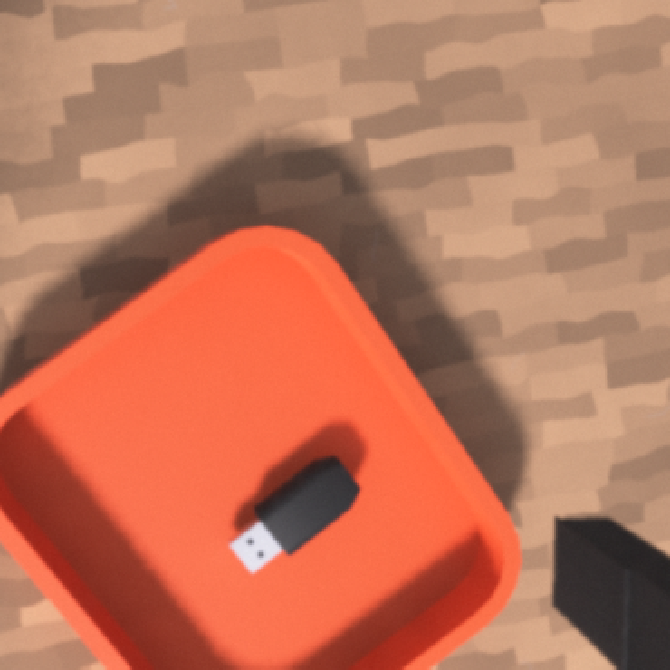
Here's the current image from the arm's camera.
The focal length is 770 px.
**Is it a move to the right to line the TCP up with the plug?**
Yes.

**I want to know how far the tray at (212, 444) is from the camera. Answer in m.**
0.24

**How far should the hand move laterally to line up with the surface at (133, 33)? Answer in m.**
left: 0.03

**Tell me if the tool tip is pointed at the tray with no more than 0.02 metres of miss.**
Yes.

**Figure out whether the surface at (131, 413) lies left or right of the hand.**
left

